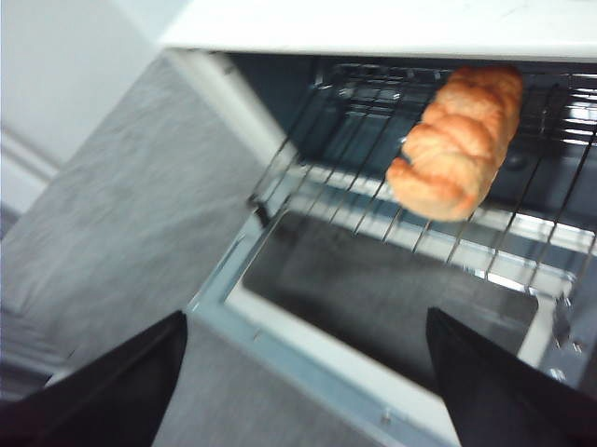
Not the length, the width: how wide is the bread seen at (454, 149)? Report lengths in inches. -> approx. 2.2 inches
What length does the bread seen at (454, 149) have? Report lengths in inches. -> approx. 4.0 inches
Is it the bread seen at (454, 149) or the oven seen at (324, 288) that's farther from the camera? -> the oven
In three-dimensional space, how far apart are the oven seen at (324, 288) and the bread seen at (454, 149)? Report lengths in inches. -> approx. 7.2 inches
